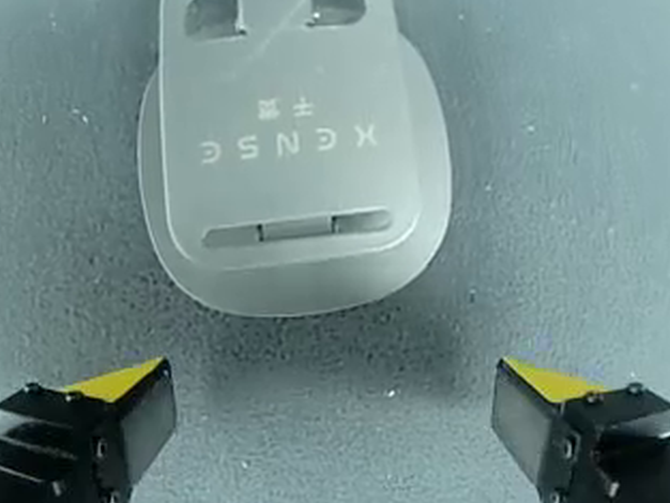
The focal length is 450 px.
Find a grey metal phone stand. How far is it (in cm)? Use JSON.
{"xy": [294, 142], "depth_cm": 10.0}
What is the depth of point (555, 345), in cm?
12.3
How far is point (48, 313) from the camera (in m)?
0.116
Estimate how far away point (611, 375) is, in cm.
12.3
